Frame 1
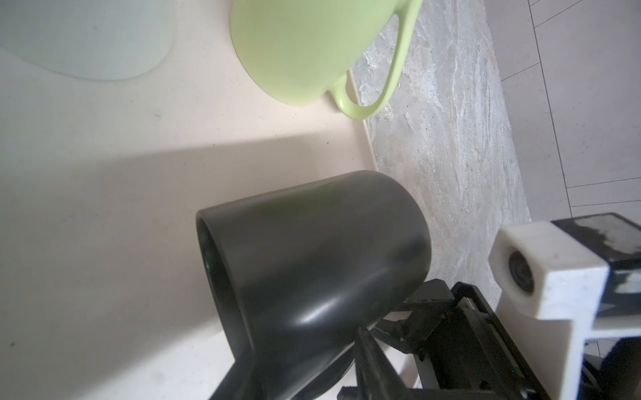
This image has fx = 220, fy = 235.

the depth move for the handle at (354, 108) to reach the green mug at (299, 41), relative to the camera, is closer
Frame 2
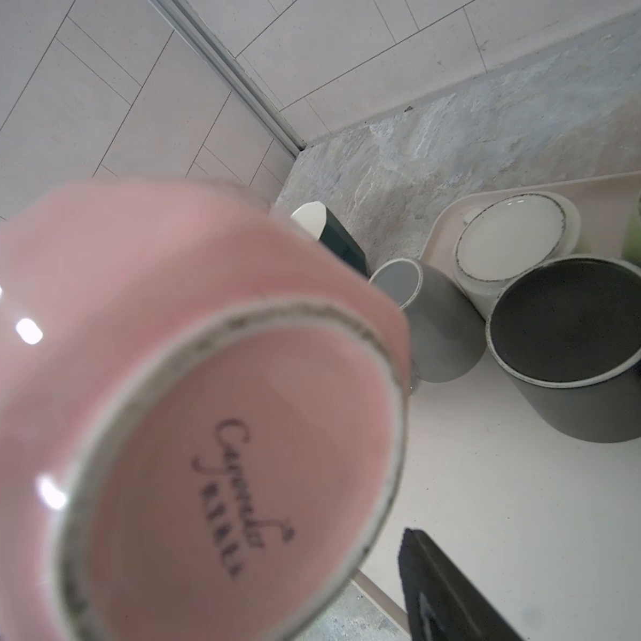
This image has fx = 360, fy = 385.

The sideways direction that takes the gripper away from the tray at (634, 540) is left.
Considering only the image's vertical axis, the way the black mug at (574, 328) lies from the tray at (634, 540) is up.
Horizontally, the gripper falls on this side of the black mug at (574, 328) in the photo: left
